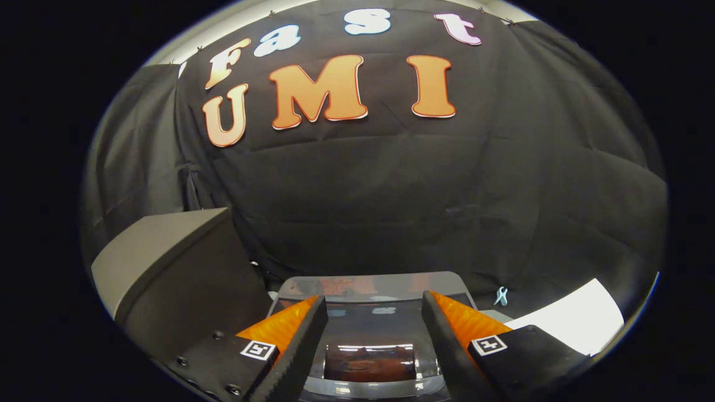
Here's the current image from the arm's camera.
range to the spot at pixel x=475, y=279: 90.0 cm
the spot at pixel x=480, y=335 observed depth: 6.9 cm
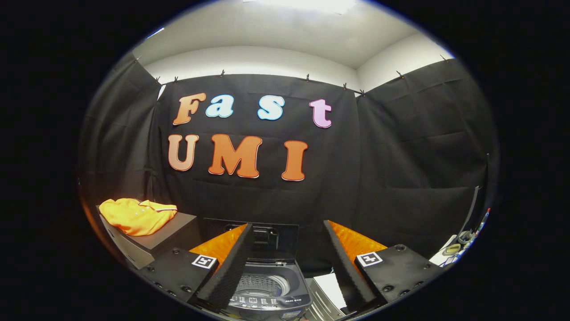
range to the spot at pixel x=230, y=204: 100.9 cm
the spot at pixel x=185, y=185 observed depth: 97.9 cm
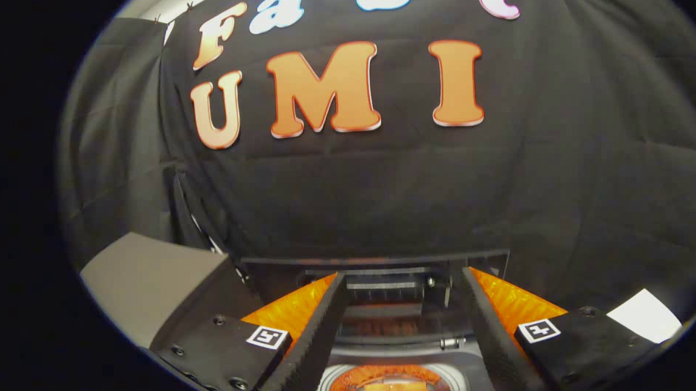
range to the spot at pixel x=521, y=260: 74.9 cm
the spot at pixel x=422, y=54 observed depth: 61.9 cm
